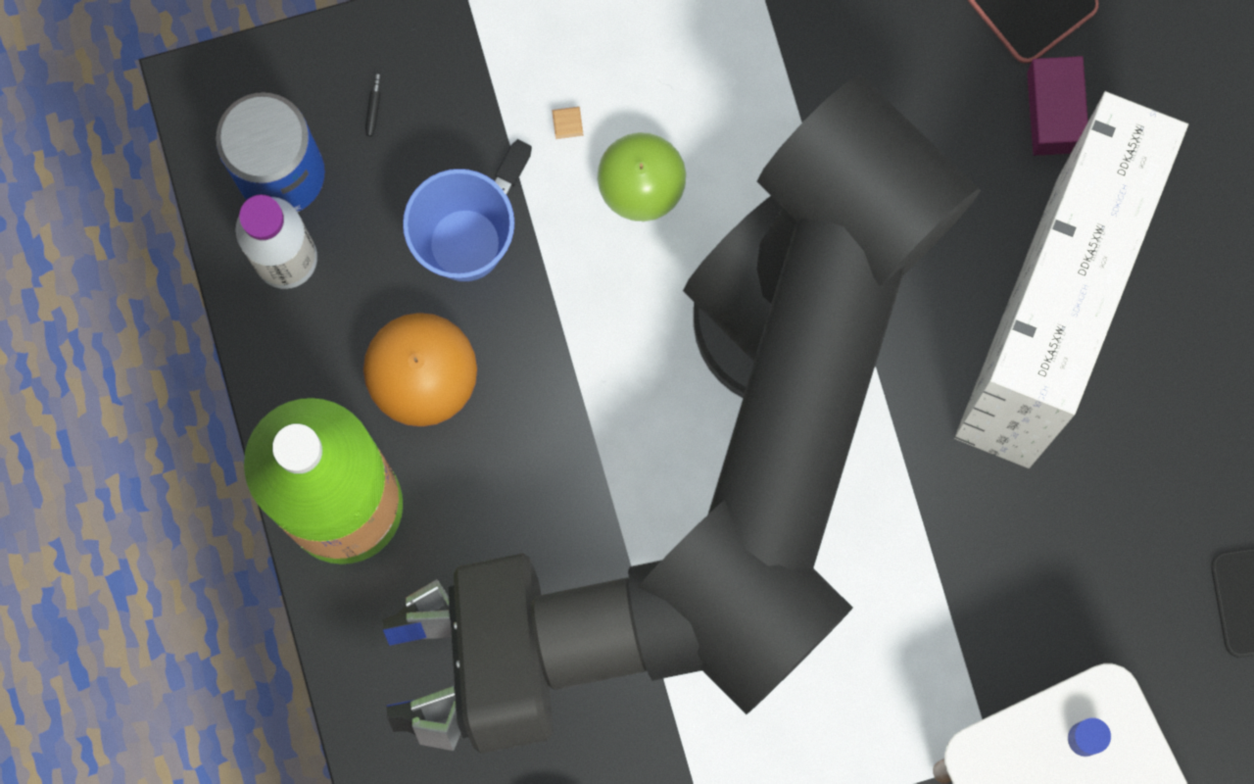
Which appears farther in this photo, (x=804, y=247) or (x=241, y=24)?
(x=241, y=24)

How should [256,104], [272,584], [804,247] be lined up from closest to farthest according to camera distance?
1. [804,247]
2. [256,104]
3. [272,584]

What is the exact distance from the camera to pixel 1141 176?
2.162 meters

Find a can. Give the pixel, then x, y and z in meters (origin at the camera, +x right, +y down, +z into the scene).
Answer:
[270, 150], at (-0.254, -0.172, 2.327)

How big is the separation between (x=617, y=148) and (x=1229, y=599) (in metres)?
0.556

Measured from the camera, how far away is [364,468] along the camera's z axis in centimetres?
216.9

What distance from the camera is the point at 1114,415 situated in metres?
2.414

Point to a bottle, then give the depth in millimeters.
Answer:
[323, 480], 2137 millimeters

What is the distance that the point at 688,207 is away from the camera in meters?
2.441

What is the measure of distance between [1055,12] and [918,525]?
1.319 feet

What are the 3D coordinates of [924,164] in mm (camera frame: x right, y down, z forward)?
(197, -151, 2157)

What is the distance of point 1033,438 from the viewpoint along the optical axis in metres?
2.283

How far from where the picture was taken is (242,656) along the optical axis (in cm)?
303.1

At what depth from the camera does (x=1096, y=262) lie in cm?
215.3

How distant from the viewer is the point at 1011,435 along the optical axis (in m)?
2.305

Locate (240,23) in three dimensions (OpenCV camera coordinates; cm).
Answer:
(-37.0, -35.3, 312.4)

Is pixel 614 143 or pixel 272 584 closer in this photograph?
pixel 614 143

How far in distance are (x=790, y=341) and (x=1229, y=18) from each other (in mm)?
516

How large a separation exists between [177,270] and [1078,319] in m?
1.187
